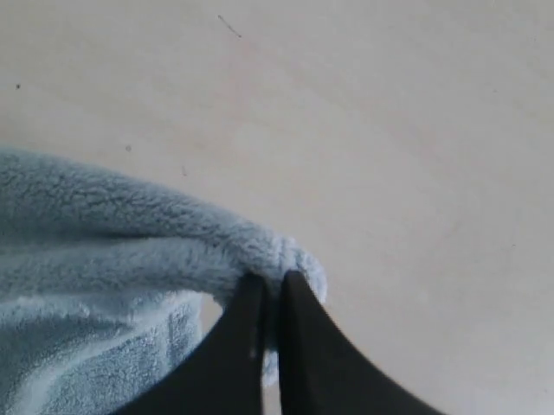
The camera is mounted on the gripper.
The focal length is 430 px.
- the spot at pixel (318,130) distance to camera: 0.326 m
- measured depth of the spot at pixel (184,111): 0.297 m
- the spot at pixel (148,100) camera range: 0.291 m
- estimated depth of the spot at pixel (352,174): 0.328 m
